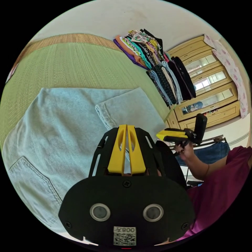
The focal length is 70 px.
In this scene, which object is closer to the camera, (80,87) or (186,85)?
(80,87)

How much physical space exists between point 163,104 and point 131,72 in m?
0.476

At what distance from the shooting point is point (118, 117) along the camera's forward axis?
0.286 metres

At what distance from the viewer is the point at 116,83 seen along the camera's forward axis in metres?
0.369

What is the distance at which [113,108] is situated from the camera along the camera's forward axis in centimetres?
28.4

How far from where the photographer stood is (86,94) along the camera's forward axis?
0.722 ft

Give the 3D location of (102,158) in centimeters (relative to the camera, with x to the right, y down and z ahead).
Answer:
(-2.5, 3.1, 7.1)

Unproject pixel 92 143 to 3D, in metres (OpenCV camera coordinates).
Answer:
(-0.102, 0.044, 0.203)

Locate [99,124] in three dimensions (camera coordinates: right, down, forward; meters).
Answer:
(-0.094, -0.014, 0.238)

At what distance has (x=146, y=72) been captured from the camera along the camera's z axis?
2.475 ft

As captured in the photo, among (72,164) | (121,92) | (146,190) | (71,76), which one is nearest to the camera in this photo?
(146,190)

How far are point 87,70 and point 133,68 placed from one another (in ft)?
1.686

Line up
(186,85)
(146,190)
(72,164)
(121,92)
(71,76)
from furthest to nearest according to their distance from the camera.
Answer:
(186,85) > (121,92) > (71,76) > (72,164) > (146,190)

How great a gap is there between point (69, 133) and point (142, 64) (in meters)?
0.976

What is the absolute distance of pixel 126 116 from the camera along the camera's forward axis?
0.316 m

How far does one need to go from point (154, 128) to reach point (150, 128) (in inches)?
1.79

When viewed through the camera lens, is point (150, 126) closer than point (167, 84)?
Yes

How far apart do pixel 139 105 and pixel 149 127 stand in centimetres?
12.8

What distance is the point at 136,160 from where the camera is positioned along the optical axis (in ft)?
0.230

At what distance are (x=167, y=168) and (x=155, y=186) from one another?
15.11 inches

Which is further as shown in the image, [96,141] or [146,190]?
[96,141]

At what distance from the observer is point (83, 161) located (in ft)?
0.543

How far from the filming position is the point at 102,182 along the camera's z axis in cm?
4.7
